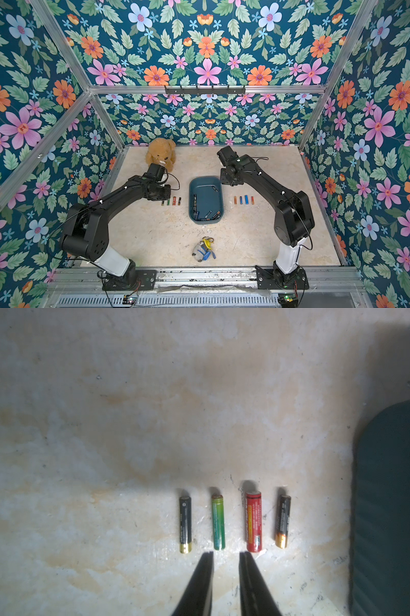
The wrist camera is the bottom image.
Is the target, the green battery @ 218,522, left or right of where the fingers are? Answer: left
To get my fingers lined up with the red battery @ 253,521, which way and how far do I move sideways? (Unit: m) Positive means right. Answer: +0.019
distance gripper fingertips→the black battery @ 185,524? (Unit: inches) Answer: 2.3
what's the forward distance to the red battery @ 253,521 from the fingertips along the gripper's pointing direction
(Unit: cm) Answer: 4.4
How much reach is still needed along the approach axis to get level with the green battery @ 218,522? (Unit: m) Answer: 0.044
